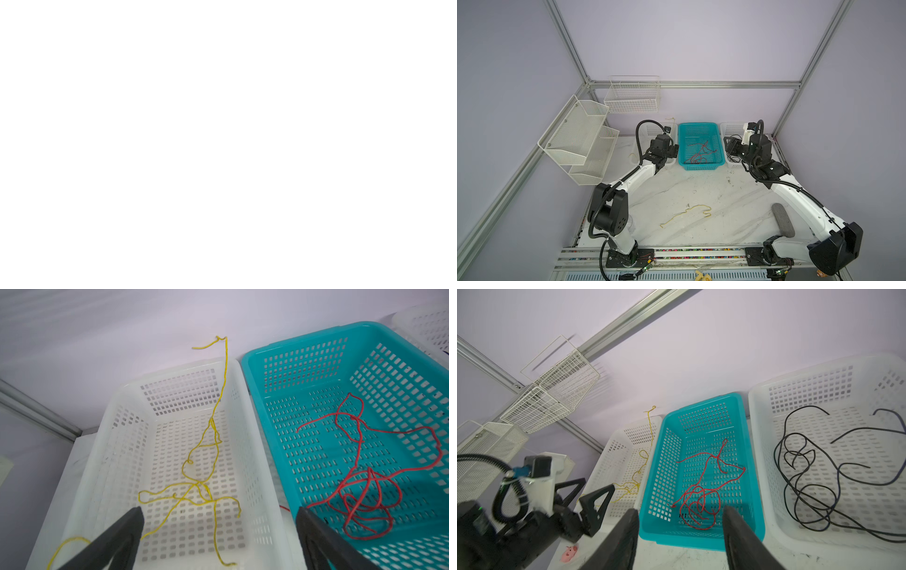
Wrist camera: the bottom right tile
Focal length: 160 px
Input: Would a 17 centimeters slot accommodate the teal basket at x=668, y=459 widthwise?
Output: No
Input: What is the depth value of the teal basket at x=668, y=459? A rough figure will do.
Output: ~49 centimeters
